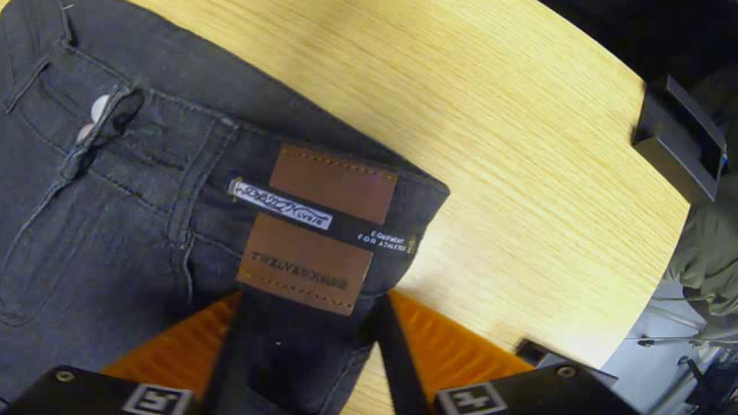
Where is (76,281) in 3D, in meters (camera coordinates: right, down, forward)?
(-0.132, 0.047, 0.129)

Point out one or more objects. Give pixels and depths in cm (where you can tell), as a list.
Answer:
- black box (677, 122)
- waist (150, 136): 13.9 cm

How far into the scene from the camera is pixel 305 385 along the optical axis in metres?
0.140

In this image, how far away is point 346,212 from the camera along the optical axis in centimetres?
13.7

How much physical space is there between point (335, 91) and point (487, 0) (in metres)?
0.113

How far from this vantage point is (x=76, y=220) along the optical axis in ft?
0.431

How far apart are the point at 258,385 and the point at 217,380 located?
6.5 cm

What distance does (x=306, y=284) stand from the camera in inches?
5.36

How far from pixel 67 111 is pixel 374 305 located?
17.7 centimetres

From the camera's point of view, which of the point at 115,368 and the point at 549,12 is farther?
the point at 549,12

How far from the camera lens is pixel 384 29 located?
0.540 ft

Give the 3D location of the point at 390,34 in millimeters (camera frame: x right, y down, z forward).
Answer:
(13, -96, 165)

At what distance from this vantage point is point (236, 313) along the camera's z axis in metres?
0.123

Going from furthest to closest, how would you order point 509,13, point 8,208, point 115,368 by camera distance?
1. point 509,13
2. point 8,208
3. point 115,368

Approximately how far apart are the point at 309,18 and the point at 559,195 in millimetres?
163

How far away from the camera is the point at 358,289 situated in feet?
0.456

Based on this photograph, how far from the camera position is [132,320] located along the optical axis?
0.436ft

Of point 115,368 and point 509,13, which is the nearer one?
point 115,368
